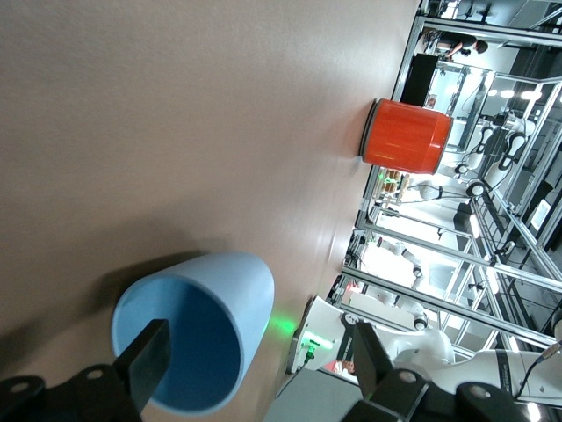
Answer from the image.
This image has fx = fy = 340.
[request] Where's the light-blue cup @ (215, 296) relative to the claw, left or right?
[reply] left
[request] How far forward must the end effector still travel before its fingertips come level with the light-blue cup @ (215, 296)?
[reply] 0.8 cm
